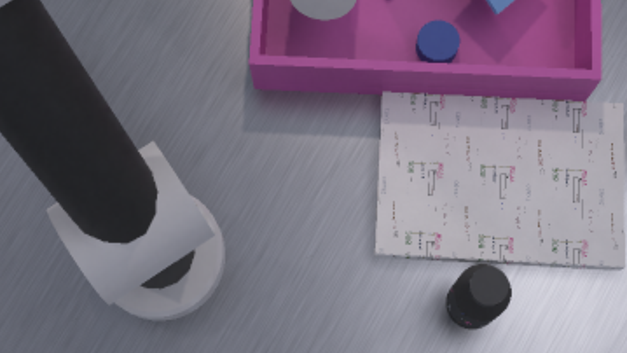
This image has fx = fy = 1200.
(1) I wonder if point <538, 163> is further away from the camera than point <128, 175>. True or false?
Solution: true
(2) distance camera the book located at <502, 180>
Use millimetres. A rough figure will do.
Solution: 1054
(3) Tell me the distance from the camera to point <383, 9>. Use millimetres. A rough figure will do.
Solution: 1106
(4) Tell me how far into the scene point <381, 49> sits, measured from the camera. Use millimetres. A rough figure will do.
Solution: 1098
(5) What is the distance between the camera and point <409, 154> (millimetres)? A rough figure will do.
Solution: 1061
